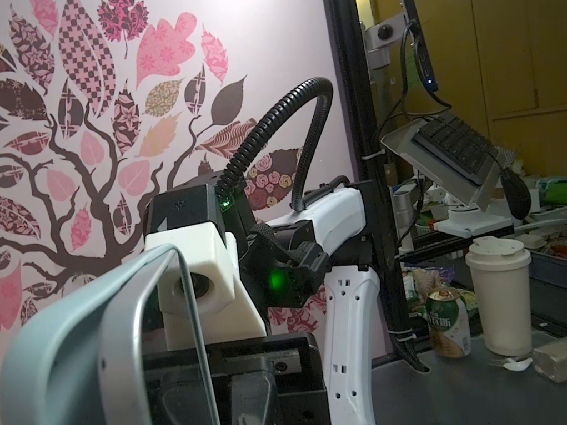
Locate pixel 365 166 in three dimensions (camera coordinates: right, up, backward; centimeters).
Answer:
(13.9, 7.8, -75.4)

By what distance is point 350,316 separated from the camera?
1.563 ft

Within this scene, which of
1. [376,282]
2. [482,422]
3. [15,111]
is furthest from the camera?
[482,422]

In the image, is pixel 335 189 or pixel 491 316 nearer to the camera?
pixel 335 189

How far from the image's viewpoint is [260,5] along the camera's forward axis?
689 millimetres

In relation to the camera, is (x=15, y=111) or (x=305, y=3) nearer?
(x=15, y=111)

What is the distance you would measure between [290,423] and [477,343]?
0.756 m

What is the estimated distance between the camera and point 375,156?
0.750 metres

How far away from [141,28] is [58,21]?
5.73 inches

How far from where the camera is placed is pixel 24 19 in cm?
56.3

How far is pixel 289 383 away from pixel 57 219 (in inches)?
23.35

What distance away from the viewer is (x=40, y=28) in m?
0.573

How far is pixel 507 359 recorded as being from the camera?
0.770 m

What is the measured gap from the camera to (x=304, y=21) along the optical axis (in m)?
0.716

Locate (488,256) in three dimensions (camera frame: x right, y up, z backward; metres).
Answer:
(0.342, -0.076, -0.762)

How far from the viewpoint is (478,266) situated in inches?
30.16

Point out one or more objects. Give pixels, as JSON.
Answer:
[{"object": "case", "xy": [54, 401]}]

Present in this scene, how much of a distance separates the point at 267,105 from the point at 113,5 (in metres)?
0.319
